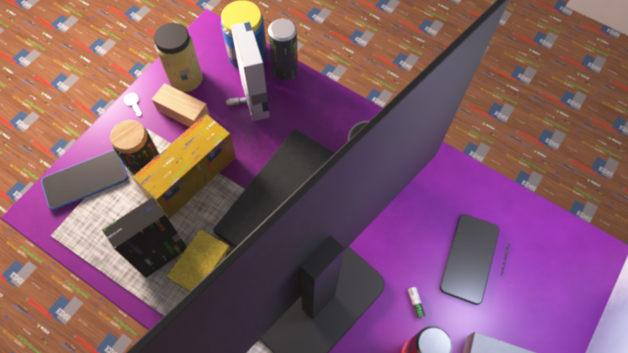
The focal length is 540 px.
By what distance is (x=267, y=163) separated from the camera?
1007 millimetres

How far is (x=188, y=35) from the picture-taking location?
99.2cm

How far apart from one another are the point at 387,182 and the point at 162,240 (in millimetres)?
375

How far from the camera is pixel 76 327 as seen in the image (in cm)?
151.6

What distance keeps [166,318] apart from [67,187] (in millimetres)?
664

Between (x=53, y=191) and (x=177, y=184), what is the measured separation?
257 millimetres

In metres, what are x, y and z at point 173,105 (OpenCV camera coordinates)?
(-0.271, -0.137, 1.042)

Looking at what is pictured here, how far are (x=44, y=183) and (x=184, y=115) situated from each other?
284 mm

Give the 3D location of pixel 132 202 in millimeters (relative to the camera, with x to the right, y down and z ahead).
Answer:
(-335, 48, 997)

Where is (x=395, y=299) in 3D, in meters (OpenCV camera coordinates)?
(0.140, 0.211, 0.929)

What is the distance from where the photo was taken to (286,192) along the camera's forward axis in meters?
0.983

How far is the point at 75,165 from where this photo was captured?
101.8 cm

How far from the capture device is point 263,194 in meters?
0.980

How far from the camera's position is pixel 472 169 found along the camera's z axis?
1036 mm

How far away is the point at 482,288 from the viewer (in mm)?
930

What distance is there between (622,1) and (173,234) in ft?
5.870

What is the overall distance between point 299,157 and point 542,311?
1.653ft

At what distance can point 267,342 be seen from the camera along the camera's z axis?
34.85 inches

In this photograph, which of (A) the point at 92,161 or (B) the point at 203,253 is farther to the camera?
(A) the point at 92,161
